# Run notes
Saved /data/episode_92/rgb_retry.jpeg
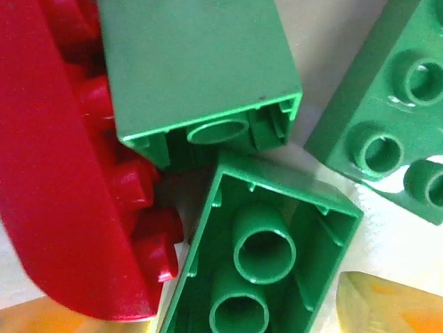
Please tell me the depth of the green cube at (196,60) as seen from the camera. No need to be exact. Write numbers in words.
Six centimetres.
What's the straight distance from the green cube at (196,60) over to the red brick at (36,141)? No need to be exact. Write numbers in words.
Three centimetres.
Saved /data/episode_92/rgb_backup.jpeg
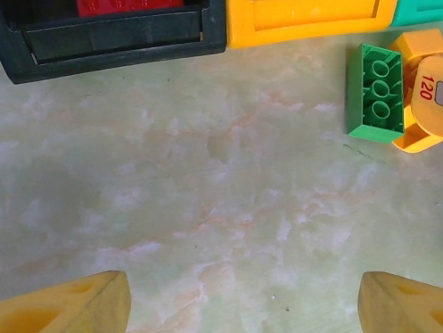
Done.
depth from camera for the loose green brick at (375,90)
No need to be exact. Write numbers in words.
Twenty-four centimetres.
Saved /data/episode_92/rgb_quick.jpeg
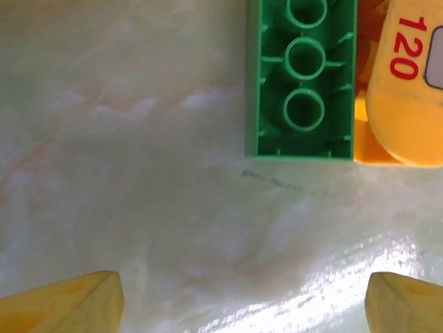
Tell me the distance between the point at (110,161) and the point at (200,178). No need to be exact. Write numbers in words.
Three centimetres.
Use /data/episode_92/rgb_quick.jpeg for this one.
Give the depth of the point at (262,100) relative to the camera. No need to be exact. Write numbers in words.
Eleven centimetres.
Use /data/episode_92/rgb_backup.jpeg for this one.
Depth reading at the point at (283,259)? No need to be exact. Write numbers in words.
Twenty-one centimetres.
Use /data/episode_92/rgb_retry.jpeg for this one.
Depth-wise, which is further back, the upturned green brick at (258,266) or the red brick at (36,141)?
The upturned green brick.
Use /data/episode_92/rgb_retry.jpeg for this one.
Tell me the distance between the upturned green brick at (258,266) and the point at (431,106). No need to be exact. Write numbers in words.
Five centimetres.
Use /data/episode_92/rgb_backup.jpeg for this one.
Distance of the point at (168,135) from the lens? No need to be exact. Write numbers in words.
Twenty-two centimetres.
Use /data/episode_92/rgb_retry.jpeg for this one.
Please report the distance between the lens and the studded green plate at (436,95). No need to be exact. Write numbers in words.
Seven centimetres.
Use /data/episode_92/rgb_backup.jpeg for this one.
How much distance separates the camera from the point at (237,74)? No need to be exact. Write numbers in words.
Twenty-four centimetres.
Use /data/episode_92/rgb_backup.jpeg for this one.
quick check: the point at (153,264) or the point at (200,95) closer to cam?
The point at (153,264).
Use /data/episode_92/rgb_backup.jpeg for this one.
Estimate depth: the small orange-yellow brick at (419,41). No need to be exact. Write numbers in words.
Twenty-four centimetres.
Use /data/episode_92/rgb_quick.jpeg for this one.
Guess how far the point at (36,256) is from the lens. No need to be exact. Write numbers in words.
Twelve centimetres.
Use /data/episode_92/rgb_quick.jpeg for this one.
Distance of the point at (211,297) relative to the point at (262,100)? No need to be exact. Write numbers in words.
Seven centimetres.
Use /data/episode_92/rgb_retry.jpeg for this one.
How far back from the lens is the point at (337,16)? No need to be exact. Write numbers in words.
Eight centimetres.
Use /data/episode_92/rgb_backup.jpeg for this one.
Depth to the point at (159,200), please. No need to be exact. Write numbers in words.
Twenty-one centimetres.
